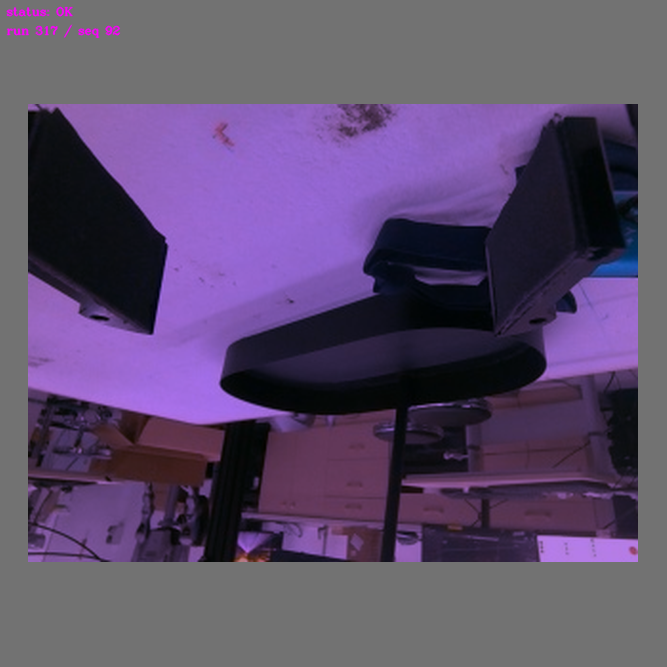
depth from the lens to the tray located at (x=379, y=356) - 0.37 m.
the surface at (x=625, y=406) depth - 2.34 m.
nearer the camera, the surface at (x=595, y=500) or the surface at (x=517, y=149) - The surface at (x=517, y=149).
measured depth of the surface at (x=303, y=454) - 3.52 m.
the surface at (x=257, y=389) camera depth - 0.45 m.
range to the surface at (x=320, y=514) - 3.15 m.
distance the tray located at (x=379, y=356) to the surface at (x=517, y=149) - 0.24 m.
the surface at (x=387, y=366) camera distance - 0.40 m.
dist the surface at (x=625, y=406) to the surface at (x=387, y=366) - 2.62 m.
